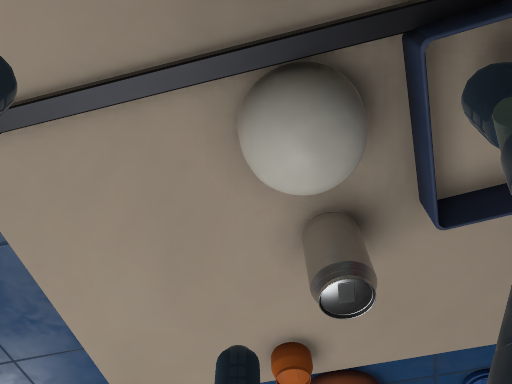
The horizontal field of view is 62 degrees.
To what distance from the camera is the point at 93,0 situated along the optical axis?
32.0cm

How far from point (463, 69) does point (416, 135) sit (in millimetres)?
64

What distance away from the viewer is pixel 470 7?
0.316 meters

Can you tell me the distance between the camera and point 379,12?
0.318 meters

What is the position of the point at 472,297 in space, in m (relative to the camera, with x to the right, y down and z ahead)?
(0.254, 0.124, 0.498)

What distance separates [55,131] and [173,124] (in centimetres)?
10.5

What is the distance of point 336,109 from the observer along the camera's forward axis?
315mm

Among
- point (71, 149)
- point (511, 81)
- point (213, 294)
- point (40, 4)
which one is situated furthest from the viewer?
point (213, 294)

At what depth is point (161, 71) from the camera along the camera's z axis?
337mm

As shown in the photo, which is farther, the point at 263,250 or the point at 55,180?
the point at 263,250

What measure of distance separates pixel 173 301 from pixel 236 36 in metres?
0.305

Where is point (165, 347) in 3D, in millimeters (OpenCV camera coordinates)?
(-114, 196, 535)

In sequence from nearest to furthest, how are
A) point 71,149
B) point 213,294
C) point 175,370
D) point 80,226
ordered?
1. point 71,149
2. point 80,226
3. point 213,294
4. point 175,370

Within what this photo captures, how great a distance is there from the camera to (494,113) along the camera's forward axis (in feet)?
0.316

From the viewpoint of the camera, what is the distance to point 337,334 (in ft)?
1.734

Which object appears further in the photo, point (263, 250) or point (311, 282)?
point (263, 250)

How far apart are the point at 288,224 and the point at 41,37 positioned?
274 mm

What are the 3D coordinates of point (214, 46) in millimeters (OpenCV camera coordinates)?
(-33, -116, 339)

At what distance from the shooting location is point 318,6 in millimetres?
325

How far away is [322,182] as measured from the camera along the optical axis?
1.104ft

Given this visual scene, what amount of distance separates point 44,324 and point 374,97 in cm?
46.1

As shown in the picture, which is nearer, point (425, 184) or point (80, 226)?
point (425, 184)

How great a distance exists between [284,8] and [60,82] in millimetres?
192
